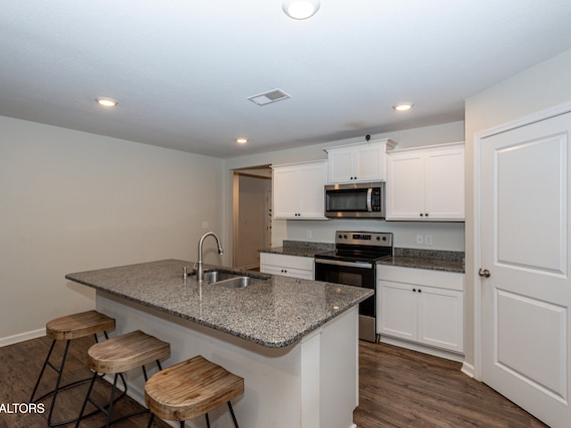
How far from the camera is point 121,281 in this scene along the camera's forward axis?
219 centimetres

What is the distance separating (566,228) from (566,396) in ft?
3.39

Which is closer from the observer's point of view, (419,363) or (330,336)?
(330,336)

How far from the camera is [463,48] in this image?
6.07 ft

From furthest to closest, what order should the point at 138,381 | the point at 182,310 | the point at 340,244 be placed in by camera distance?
the point at 340,244, the point at 138,381, the point at 182,310

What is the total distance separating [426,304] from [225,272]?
6.51 feet

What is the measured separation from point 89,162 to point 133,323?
247 centimetres

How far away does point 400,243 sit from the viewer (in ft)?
12.1

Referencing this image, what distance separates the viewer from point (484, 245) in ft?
8.19

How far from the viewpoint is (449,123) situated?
11.1 feet

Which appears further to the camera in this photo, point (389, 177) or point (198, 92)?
point (389, 177)

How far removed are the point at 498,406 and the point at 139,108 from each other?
12.5 ft

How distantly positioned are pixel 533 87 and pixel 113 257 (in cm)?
459

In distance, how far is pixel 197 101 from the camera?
2.65m

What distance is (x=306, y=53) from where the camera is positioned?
6.13ft

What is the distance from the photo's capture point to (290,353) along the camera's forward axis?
145 centimetres

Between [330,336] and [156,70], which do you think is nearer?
[330,336]

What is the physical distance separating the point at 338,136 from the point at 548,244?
2.50m

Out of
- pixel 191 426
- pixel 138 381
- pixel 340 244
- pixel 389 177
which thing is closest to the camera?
pixel 191 426

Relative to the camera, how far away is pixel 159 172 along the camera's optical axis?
4.47m

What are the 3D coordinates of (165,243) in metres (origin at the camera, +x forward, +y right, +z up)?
(4.53, -1.84, -0.44)

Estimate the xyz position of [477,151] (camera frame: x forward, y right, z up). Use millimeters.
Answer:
(2547, 1573, 512)

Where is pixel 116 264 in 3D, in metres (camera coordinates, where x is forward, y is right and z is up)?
(3.96, -2.26, -0.67)
